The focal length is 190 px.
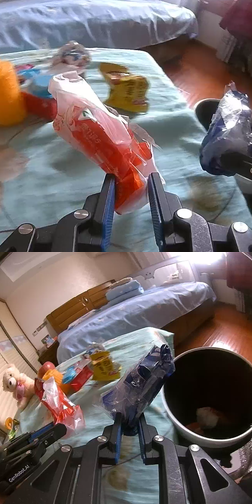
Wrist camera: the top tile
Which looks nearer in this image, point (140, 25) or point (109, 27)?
point (109, 27)

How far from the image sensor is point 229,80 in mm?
1624

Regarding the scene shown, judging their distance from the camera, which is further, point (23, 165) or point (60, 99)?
point (23, 165)

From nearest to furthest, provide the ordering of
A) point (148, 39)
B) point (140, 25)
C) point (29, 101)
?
point (29, 101) < point (140, 25) < point (148, 39)

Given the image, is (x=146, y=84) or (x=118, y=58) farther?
(x=118, y=58)

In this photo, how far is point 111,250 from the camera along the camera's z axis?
119 millimetres

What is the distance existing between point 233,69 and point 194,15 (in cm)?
89.4

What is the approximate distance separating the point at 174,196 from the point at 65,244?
0.06 m

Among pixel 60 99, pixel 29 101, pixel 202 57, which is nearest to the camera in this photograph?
pixel 60 99

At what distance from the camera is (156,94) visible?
10.89 inches

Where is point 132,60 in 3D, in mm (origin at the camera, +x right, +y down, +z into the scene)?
(13, -131, 355)

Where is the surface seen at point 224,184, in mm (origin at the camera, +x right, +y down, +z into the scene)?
(103, 62, 170)

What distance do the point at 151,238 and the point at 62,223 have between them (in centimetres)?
9.0

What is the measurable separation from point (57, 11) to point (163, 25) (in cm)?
70.7

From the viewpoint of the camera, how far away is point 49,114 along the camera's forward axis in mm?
204

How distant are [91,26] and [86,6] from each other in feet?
0.33

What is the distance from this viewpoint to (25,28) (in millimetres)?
408

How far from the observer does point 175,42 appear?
1348 millimetres

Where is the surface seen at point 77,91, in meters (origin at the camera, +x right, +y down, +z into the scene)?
(-0.033, -0.023, 0.121)

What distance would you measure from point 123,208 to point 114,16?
737 millimetres

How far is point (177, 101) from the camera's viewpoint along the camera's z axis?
27.0cm

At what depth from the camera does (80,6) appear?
56.4cm

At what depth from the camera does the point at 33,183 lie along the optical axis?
149 millimetres
